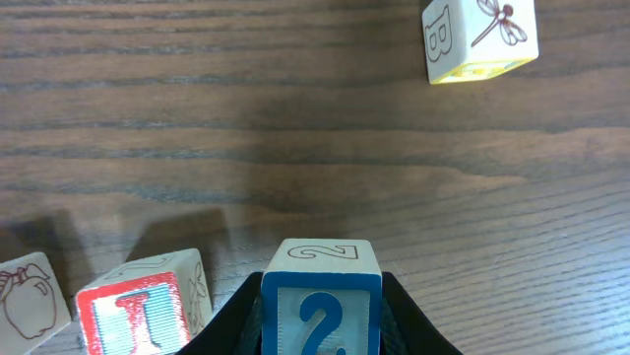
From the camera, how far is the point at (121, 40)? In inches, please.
4.8
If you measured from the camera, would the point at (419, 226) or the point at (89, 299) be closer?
point at (89, 299)
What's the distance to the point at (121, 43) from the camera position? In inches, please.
4.8
